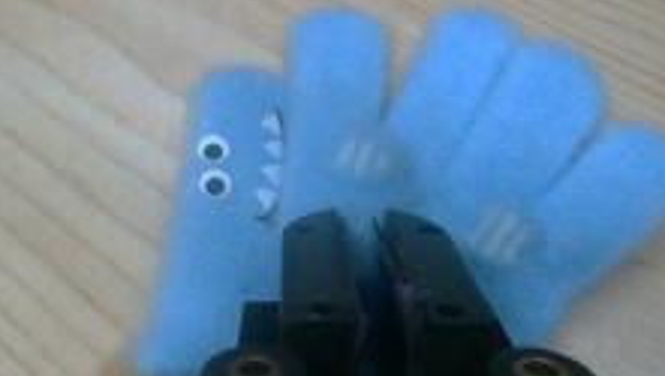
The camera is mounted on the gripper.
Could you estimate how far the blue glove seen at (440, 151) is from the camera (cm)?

11.1

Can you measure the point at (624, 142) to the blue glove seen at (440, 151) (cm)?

3.2

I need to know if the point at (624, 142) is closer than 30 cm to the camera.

Yep

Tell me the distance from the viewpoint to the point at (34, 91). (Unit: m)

0.134

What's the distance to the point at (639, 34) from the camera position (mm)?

148

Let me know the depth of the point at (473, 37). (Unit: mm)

135

